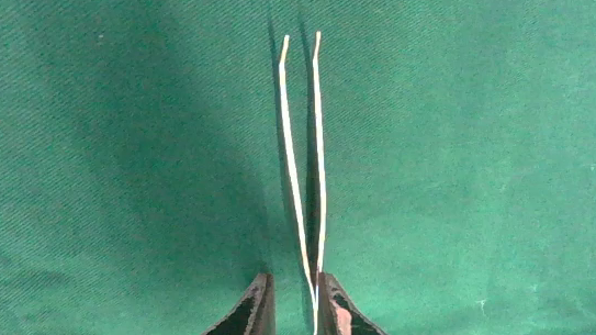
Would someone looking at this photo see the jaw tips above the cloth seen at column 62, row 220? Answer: no
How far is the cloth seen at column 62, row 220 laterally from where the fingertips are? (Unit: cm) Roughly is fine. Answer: 6 centimeters to the left
